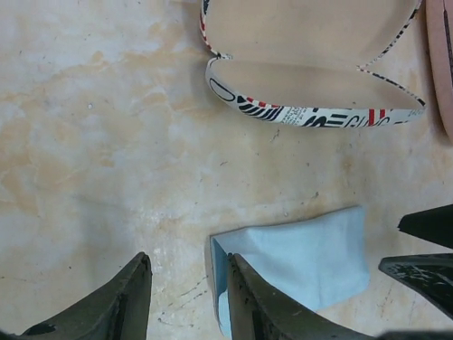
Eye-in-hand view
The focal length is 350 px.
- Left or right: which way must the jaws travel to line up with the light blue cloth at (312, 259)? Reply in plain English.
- For alignment with the light blue cloth at (312, 259), the direction of travel is right.
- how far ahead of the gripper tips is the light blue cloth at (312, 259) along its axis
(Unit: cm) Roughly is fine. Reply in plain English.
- Projected onto the approach axis, the distance from the fingertips to the light blue cloth at (312, 259) comes to 6 cm.
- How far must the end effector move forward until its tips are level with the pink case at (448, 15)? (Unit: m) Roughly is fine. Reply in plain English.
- Counting only the direction the gripper points, the pink case at (448, 15) is ahead of the jaw tips by 0.23 m.
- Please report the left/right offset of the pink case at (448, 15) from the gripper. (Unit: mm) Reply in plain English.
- To be in line with the pink case at (448, 15), the fingertips should slide 210 mm right.
